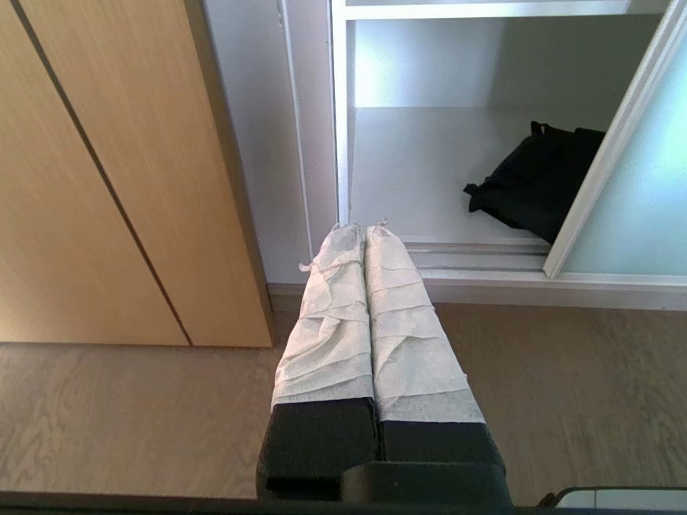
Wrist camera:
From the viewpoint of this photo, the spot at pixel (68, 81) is 45.4 centimeters away.
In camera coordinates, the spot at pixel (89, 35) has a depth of 42.0 centimeters.
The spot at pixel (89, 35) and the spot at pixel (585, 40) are 110.9 centimeters apart.
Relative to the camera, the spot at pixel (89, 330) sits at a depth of 82.6 centimeters.
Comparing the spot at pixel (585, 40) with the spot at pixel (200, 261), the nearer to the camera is the spot at pixel (200, 261).
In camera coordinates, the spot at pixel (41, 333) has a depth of 84.1 centimeters.
